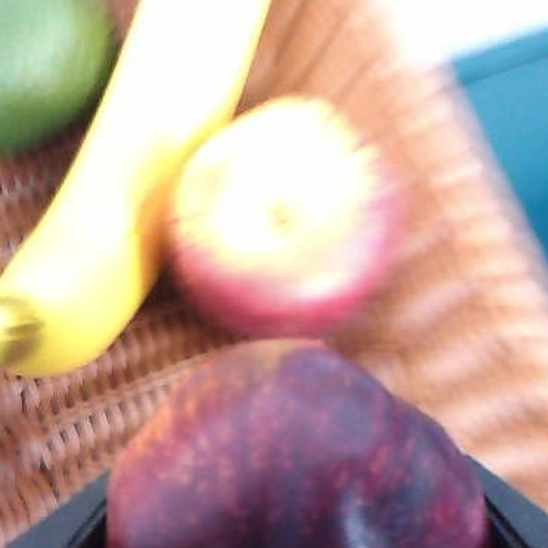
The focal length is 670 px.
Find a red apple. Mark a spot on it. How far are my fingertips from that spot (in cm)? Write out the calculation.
Where the fingertips would meet: pixel (301, 479), depth ≈ 12.3 cm
Red apple: pixel (282, 228), depth ≈ 18.9 cm
Ahead = object depth − fingertip depth = 18.9 − 12.3 = 6.6 cm
Right of the fingertips ≈ -0.5 cm
Down from the fingertips ≈ -5.5 cm
Distance = √(ahead² + right² + down²) = √(6.6² + (-0.5)² + (-5.5)²) = 8.6 cm
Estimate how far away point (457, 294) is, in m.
0.21
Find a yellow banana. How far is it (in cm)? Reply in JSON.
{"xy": [80, 276], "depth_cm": 18.8}
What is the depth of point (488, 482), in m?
0.11
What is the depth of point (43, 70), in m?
0.21
